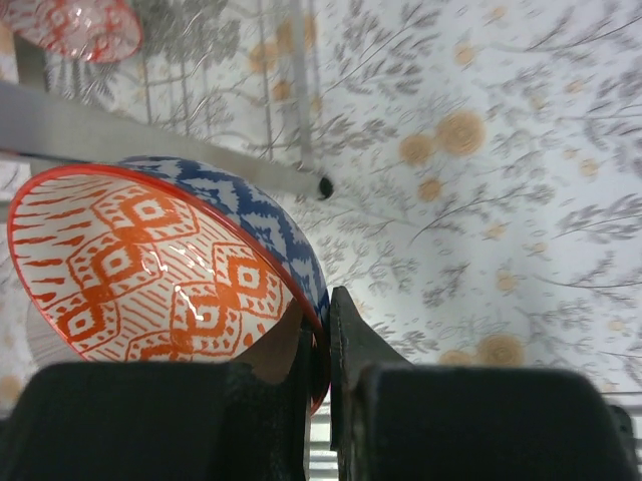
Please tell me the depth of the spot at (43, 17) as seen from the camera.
Estimated at 37.4 centimeters.
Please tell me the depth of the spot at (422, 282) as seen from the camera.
Estimated at 36.7 centimeters.
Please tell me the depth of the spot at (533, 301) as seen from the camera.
Estimated at 34.3 centimeters.
